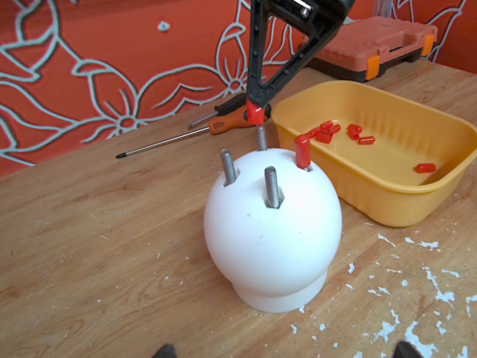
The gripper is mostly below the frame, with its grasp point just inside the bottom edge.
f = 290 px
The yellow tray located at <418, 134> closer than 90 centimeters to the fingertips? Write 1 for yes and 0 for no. 1
